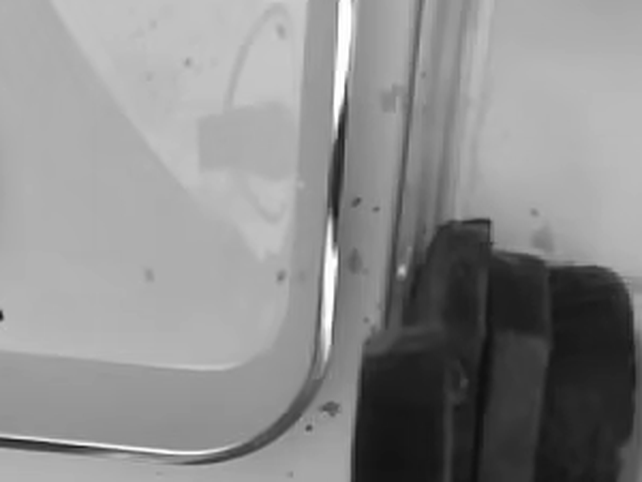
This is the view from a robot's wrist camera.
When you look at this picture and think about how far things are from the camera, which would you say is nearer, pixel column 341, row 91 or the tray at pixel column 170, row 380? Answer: Pixel column 341, row 91
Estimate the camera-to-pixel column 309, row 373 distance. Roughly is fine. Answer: 8 inches
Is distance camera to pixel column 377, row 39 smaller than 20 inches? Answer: Yes
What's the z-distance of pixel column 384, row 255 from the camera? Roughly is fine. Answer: 9 inches
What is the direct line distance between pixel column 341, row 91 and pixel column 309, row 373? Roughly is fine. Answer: 2 inches
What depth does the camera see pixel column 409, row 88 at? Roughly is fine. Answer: 8 inches
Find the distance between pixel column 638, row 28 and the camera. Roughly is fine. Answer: 8 inches
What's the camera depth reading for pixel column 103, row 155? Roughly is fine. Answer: 9 inches
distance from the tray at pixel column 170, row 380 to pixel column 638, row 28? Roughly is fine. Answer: 5 inches
